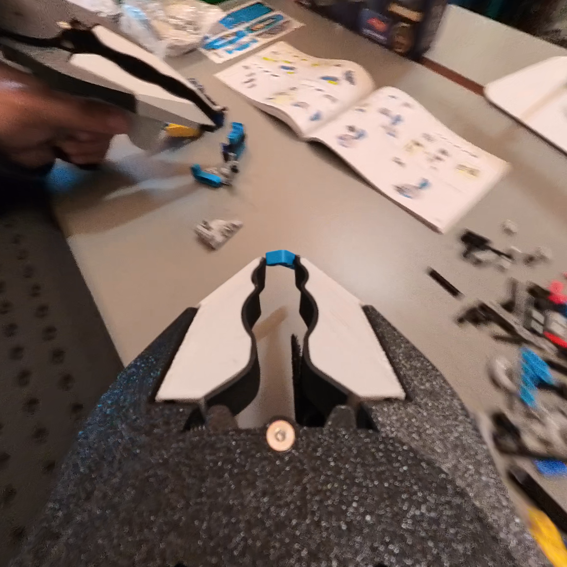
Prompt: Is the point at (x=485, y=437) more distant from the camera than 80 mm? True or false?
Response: True.

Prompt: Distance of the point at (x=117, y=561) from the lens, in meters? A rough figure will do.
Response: Approximately 0.04 m.

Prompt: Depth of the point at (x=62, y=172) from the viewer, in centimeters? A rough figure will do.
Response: Approximately 27 cm.

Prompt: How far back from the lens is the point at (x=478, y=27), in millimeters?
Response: Approximately 370 mm.

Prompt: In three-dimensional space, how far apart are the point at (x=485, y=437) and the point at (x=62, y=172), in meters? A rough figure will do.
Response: Approximately 0.46 m.

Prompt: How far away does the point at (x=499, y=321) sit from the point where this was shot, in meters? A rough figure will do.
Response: Approximately 0.19 m.

